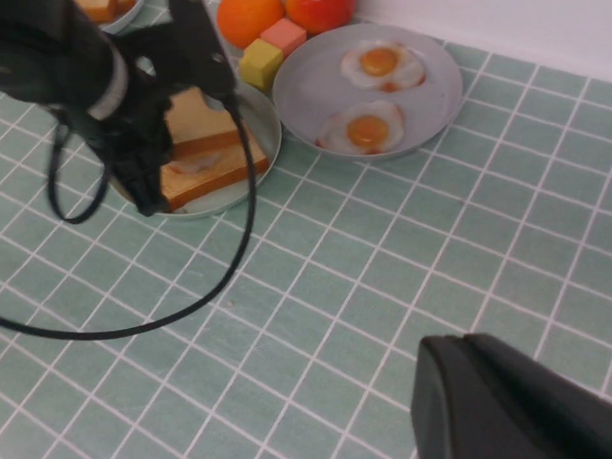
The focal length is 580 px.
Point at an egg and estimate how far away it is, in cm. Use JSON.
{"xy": [363, 130], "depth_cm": 57.5}
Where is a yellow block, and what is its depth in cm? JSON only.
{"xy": [263, 57], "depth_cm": 61.5}
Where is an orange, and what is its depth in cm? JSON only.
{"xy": [246, 25], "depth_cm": 63.3}
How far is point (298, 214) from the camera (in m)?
0.552
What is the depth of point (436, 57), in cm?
60.6
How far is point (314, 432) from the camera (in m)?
0.445
